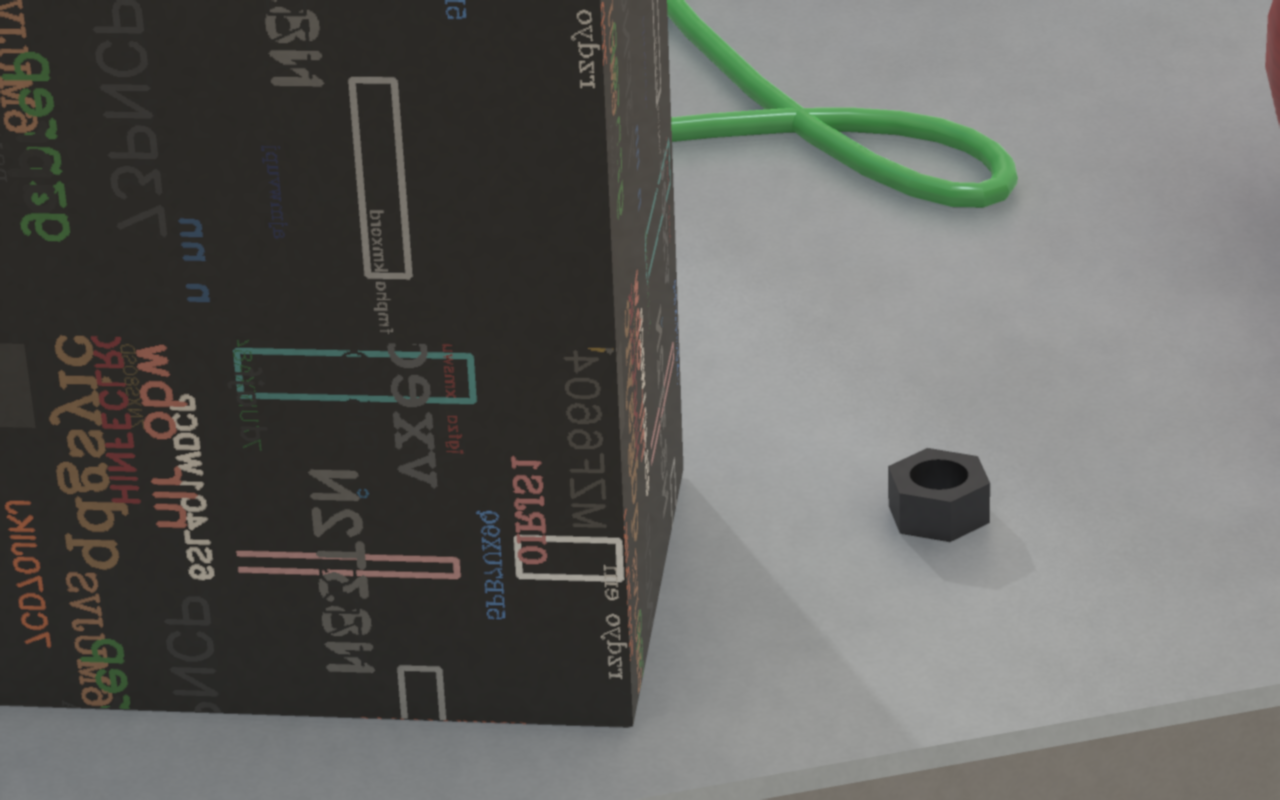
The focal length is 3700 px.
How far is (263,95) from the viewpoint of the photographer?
434 mm

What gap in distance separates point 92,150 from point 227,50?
0.02 m

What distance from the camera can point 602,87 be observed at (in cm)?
42.8

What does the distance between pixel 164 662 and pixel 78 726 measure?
0.01m

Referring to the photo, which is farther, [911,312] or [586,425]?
[911,312]

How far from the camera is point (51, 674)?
18.87 inches

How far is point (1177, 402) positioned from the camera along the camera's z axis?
1.774 ft

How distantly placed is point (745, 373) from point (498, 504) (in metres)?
0.10

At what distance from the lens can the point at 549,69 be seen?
1.403 ft

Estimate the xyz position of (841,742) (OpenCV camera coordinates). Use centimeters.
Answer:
(2.6, 4.4, 47.0)

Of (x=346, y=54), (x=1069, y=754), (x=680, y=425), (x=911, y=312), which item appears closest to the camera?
(x=346, y=54)

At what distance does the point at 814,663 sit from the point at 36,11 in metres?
0.13

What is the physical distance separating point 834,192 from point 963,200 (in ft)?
0.07

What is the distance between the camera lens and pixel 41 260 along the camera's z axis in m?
0.45

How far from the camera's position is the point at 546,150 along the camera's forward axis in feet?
1.42

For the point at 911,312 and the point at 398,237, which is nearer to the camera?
the point at 398,237

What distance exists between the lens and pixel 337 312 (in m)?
0.45

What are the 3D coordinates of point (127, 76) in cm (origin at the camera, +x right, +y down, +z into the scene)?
(-6.0, -3.8, 43.4)

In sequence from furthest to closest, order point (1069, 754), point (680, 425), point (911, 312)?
1. point (911, 312)
2. point (680, 425)
3. point (1069, 754)

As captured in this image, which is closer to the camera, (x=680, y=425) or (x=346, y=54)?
(x=346, y=54)

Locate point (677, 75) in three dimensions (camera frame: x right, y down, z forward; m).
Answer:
(0.007, -0.057, 0.645)

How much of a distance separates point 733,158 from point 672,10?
5.5 cm

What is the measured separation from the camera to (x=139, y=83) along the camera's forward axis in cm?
43.5
